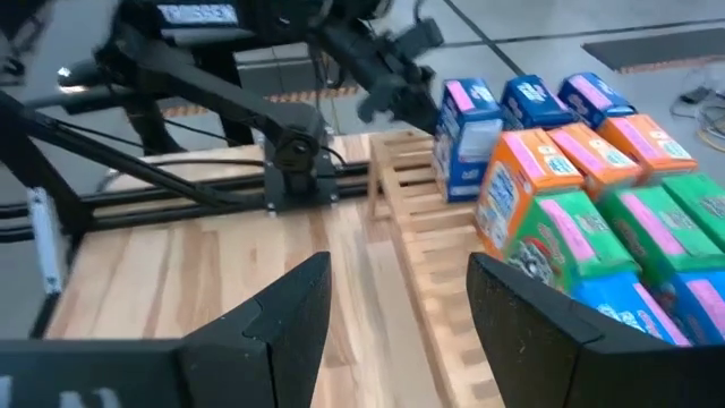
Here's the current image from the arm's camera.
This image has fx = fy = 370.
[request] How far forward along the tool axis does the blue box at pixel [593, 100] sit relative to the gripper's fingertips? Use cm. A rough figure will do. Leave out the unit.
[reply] 28
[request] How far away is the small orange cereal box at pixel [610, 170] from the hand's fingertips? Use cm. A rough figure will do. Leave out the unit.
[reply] 27
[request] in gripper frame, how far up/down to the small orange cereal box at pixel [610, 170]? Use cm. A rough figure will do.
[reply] down 2
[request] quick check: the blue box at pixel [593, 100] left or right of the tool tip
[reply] right
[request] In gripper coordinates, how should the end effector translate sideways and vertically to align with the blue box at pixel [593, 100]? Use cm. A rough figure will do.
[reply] right 21 and up 3
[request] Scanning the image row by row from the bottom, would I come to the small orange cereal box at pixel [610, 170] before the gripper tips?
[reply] no
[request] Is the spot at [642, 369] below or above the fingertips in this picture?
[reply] below
